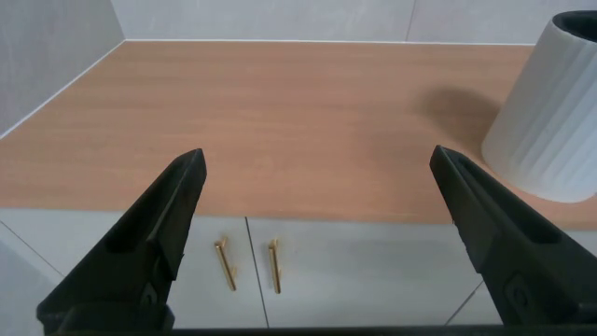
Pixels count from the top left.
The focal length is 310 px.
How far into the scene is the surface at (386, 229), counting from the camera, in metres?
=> 0.445
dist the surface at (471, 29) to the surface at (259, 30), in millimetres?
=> 592
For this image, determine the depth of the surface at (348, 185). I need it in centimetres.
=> 44.7
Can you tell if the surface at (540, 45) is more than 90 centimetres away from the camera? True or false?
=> false
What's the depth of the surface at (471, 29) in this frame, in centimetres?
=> 83.7
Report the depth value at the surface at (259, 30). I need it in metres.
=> 0.853
